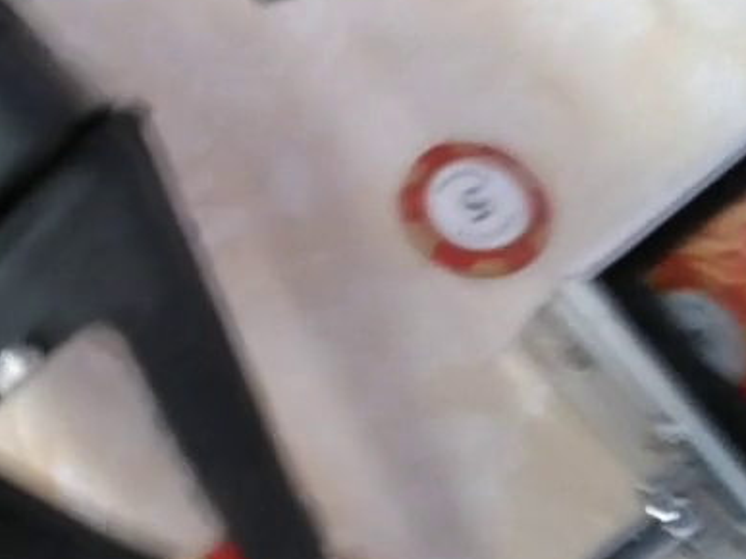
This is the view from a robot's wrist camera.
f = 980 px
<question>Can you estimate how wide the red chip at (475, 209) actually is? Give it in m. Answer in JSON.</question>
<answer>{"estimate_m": 0.039}</answer>
